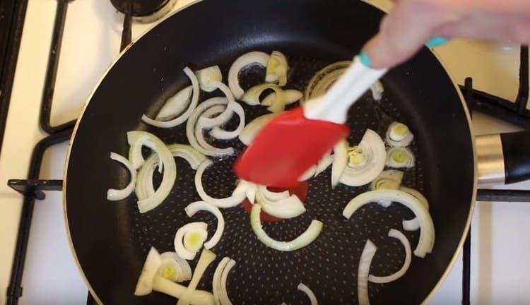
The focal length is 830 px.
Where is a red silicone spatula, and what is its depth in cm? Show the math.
Pixel: (305, 131)
Opposite edges: (250, 181), (384, 69)
Span in the image = sqrt((384 - 250)^2 + (181 - 69)^2) = 175 px
Physical span: about 11.8 cm
Distance from the camera = focal length * physical span / span in the image = 830 * 11.8 / 175 = 56.0 cm
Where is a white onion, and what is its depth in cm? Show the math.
Pixel: (406, 202)
Opposite edges: (361, 193), (434, 233)
Span in the image = sqrt((434 - 361)^2 + (233 - 193)^2) = 83 px
Physical span: about 6.4 cm
Distance from the camera = focal length * physical span / span in the image = 830 * 6.4 / 83 = 64.0 cm
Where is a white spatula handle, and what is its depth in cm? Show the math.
Pixel: (343, 93)
Opposite edges: (312, 118), (387, 69)
Span in the image = sqrt((387 - 312)^2 + (118 - 69)^2) = 90 px
Physical span: about 5.5 cm
Distance from the camera = focal length * physical span / span in the image = 830 * 5.5 / 90 = 50.7 cm
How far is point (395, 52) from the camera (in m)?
0.45
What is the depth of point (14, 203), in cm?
67.5
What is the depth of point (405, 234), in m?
0.65
